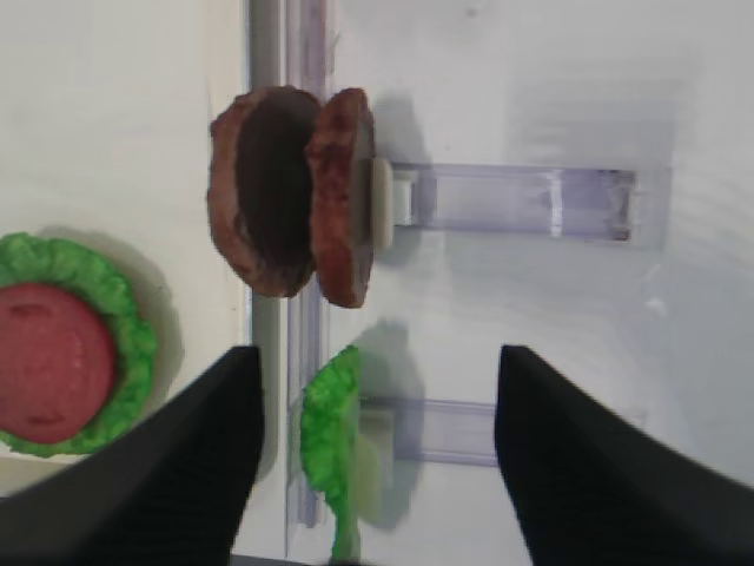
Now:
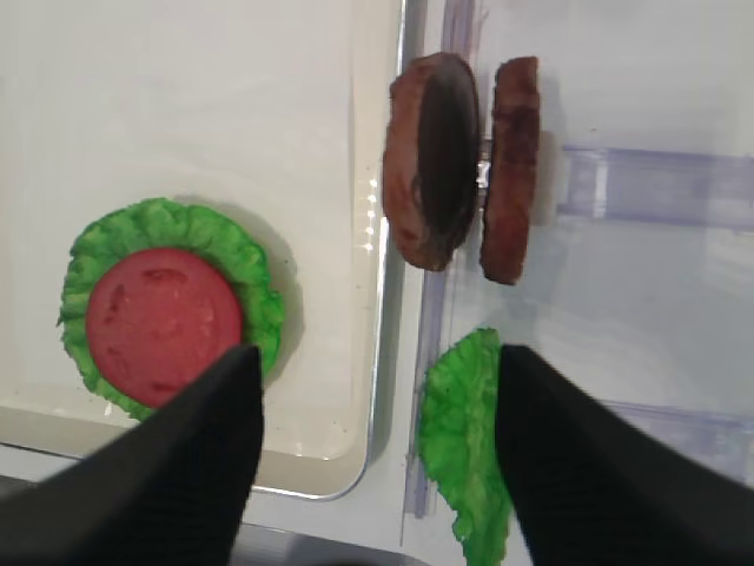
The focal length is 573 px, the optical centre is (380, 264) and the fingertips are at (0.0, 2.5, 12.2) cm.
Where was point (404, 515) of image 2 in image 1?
[294, 528]
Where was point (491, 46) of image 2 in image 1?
[345, 69]
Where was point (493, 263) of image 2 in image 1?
[327, 291]
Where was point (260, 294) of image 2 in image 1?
[131, 323]
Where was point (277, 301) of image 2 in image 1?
[148, 329]
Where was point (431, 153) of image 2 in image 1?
[257, 189]
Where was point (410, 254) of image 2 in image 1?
[251, 284]
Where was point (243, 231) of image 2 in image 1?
[107, 263]
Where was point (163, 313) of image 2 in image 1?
[31, 348]
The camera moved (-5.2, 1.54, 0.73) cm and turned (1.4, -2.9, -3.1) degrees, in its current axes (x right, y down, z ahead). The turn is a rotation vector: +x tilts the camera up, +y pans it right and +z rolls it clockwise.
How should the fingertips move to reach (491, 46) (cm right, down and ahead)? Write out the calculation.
Same point in image 1: (345, 69)
Lens distortion: small
With the camera's turn undone = (345, 69) rotated by (-1.4, 2.9, 3.1) degrees = (384, 84)
Parallax in x = 384 − 491 = -107 px
Pixels from centre = 384 − 380 = 4 px
Depth = (focal length × move right − pixels from centre × move ahead) / parallax = (573 × (-5.2) − 4 × 0.73) / (-107) = (-2979.6 − 2.92) / (-107) = -2982.52 / (-107) = 27.9 cm
Right of the camera = (x − centre x) × depth / focal length = (491 − 380) × 27.9 / 573 = 5.4 cm
Down from the camera = (y − centre y) × depth / focal length = (46 − 264) × 27.9 / 573 = -10.6 cm
From the fingertips = (right, down, depth) − fingertips = (5.4, -10.6, 27.9) − (0.0, 2.5, 12.2) = (5.4, -13.1, 15.7) cm
Would the fingertips close on that exact spot? no
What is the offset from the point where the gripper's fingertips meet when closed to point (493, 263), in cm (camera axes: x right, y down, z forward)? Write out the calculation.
Same point in image 1: (327, 291)
Lens distortion: small
With the camera's turn undone = (327, 291) rotated by (-1.4, 2.9, 3.1) degrees = (354, 303)
Parallax in x = 354 − 493 = -139 px
Pixels from centre = 354 − 380 = -26 px
Depth = (focal length × move right − pixels from centre × move ahead) / parallax = (573 × (-5.2) − (-26) × 0.73) / (-139) = (-2979.6 − (-18.98)) / (-139) = -2960.62 / (-139) = 21.3 cm
Right of the camera = (x − centre x) × depth / focal length = (493 − 380) × 21.3 / 573 = 4.2 cm
Down from the camera = (y − centre y) × depth / focal length = (263 − 264) × 21.3 / 573 = 0.0 cm
From the fingertips = (right, down, depth) − fingertips = (4.2, 0.0, 21.3) − (0.0, 2.5, 12.2) = (4.2, -2.5, 9.1) cm
Would the fingertips close on that exact spot? no
